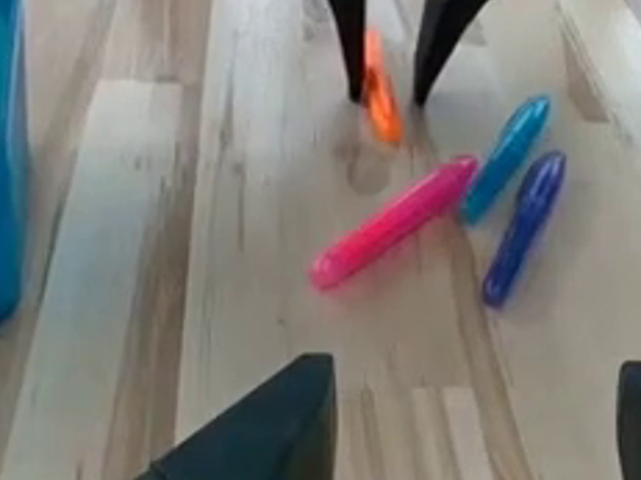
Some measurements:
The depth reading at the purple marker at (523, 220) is 32.4 cm.
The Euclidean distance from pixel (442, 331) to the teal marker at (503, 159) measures 9.2 cm.
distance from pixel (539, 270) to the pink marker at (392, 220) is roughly 5.6 cm
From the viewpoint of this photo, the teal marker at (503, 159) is 35.2 cm away.
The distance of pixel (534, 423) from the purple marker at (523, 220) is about 8.6 cm.
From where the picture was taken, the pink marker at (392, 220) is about 32.0 cm away.
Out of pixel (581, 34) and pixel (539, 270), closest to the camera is pixel (539, 270).
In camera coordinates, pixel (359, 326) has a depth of 29.3 cm.
